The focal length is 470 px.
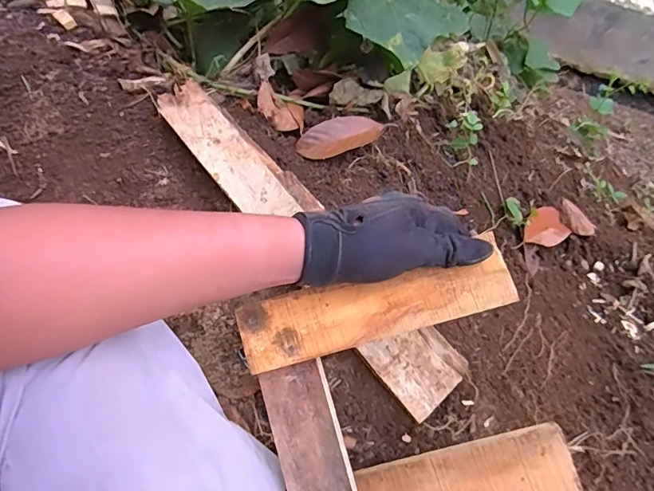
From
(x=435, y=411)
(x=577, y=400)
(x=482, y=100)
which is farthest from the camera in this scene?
(x=482, y=100)

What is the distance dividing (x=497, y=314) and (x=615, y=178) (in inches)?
29.44

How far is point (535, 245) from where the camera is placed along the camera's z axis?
792 mm

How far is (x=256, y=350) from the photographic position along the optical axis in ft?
1.39

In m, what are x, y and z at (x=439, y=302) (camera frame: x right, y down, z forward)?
(0.095, 0.048, 0.396)

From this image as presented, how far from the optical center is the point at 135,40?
31.91 inches

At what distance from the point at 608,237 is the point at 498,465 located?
2.106 ft

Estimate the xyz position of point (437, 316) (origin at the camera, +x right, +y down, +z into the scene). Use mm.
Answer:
(93, 60, 395)

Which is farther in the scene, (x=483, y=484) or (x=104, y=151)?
(x=104, y=151)

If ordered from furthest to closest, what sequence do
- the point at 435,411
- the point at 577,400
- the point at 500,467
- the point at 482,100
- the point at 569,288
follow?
the point at 482,100
the point at 569,288
the point at 577,400
the point at 435,411
the point at 500,467

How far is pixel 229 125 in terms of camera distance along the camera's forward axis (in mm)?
642

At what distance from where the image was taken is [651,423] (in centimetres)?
55.5

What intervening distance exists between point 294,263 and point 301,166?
337mm

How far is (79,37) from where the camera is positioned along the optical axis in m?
0.82

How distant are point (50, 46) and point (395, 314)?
0.73 meters

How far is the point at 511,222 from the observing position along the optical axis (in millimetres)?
795

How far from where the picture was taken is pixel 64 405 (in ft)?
1.07

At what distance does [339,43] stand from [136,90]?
1.115 ft

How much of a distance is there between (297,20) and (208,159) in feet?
0.91

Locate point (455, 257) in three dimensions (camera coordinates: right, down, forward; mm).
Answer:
(104, 9, 377)

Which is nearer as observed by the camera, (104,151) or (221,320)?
(221,320)

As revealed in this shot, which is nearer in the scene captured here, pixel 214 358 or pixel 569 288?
pixel 214 358

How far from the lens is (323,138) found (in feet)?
2.24
